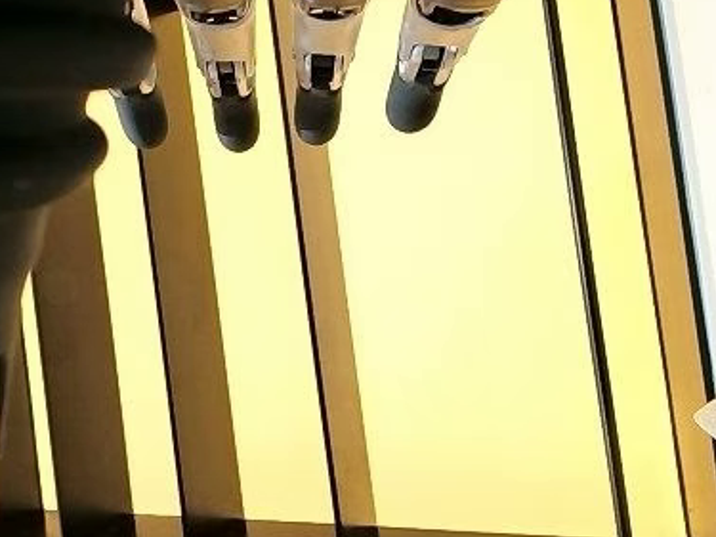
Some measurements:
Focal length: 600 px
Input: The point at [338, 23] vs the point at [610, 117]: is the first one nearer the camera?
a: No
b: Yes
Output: b
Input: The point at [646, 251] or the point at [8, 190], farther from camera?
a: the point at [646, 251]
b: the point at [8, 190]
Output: a
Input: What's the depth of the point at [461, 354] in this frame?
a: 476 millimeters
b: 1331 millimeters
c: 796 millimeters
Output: c
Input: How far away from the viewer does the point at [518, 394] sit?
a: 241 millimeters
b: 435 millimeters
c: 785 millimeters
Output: c
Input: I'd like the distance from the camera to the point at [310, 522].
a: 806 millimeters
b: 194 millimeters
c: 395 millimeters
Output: a
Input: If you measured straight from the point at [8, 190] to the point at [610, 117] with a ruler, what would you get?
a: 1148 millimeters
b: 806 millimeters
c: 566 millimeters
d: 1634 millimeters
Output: b
